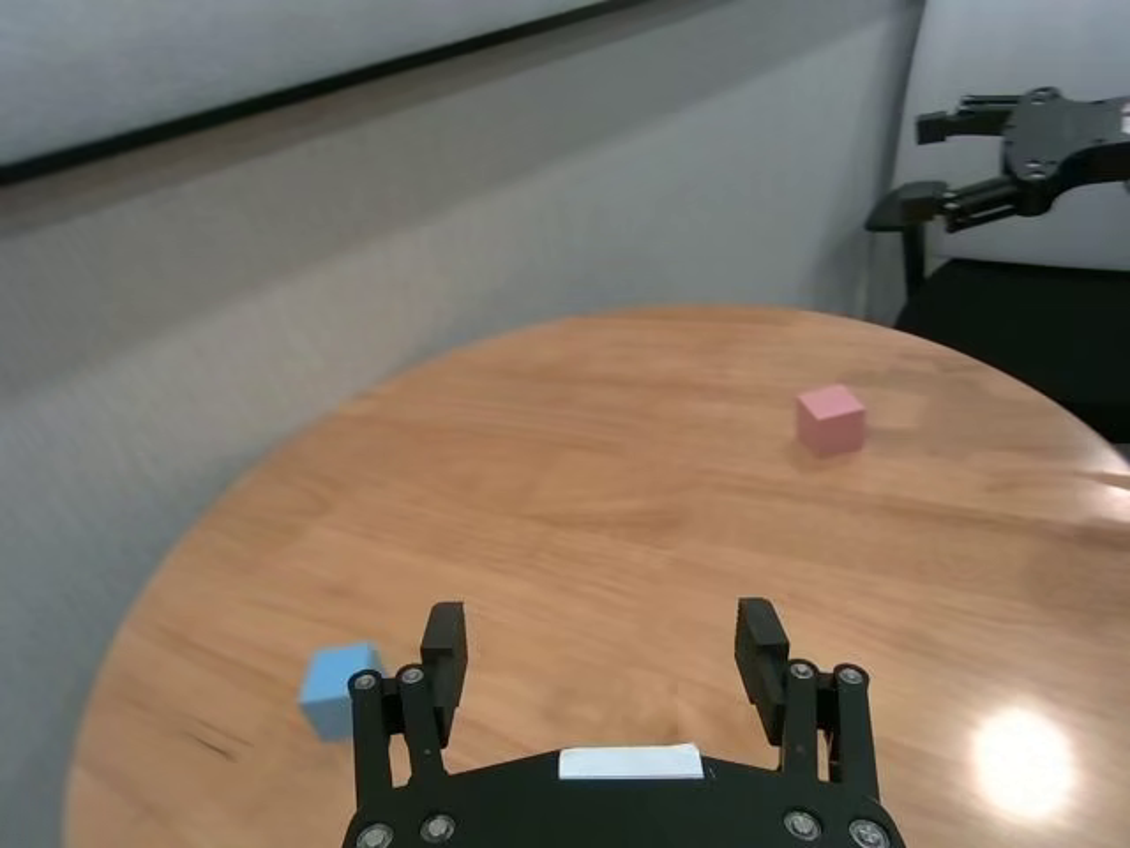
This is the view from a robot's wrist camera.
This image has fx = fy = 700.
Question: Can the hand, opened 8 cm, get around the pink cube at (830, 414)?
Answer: Yes.

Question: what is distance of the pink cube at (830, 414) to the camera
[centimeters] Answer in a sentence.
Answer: From where the picture was taken, the pink cube at (830, 414) is about 41.3 cm away.

